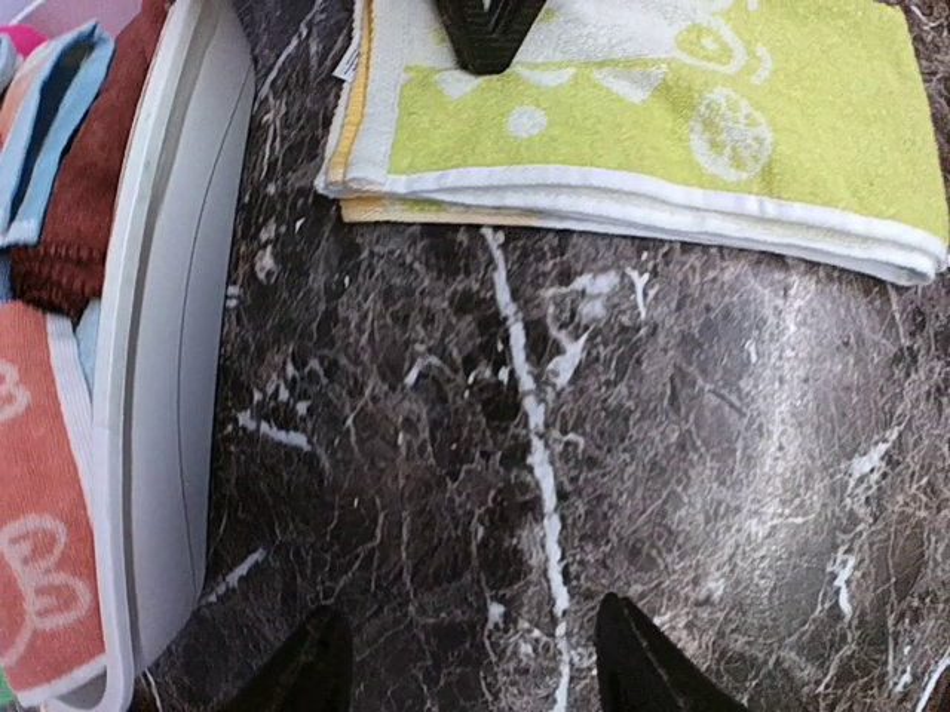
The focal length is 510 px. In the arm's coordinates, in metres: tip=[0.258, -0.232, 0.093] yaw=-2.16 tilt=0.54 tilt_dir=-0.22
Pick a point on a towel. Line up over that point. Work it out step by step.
Towel: at (668, 134)
Spot straight below the gripper: (523, 528)
Offset right in the picture ≈ 0.058 m
Offset up in the picture ≈ 0.133 m
Picture right, in the arm's axes = (cos(yaw), sin(yaw)) = (cos(-2.16), sin(-2.16)) = (-0.556, -0.831)
Picture up, in the arm's axes = (-sin(yaw), cos(yaw)) = (0.831, -0.556)
Move = offset right × picture right + offset up × picture up = 0.058 × (-0.556, -0.831) + 0.133 × (0.831, -0.556) = (0.078, -0.122) m
New position = tip + move = (0.258, -0.232) + (0.078, -0.122) = (0.336, -0.354) m
Distance to move = √(0.078² + (-0.122)²) = 0.145 m
Lined up before the move (within 0.02 m)? 0.145 ≥ 0.02, so no
